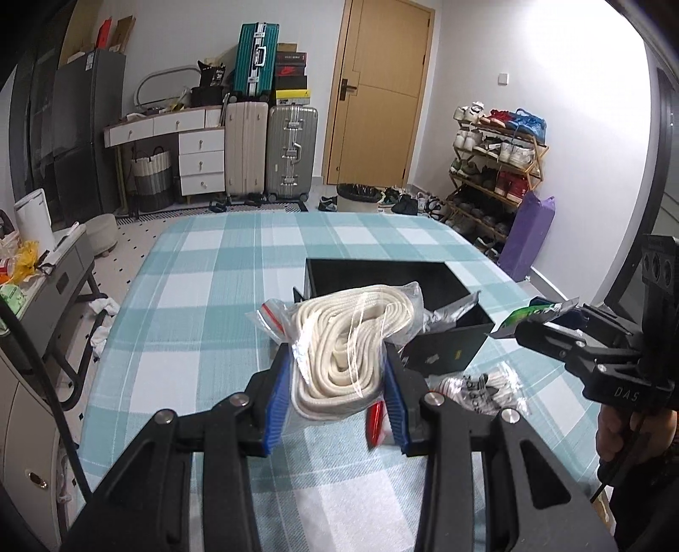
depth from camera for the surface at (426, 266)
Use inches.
12.3in.
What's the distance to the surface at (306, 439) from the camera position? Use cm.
18.6cm.
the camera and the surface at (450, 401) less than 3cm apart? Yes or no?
No.
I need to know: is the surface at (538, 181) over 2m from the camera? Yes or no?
No.
